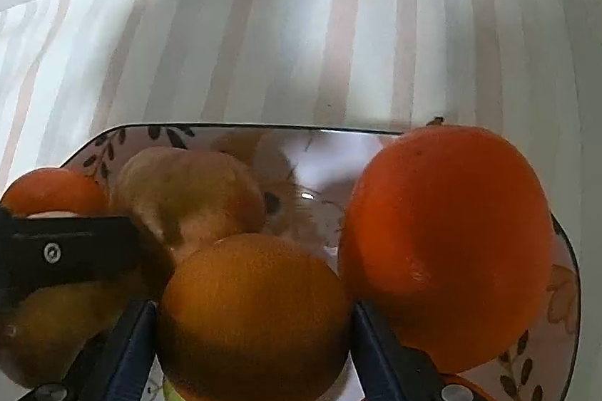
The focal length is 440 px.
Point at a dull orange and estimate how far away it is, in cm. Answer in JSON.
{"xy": [252, 325], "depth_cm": 9.5}
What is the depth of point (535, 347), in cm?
14.3
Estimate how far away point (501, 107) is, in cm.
18.9
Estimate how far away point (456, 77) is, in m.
0.199
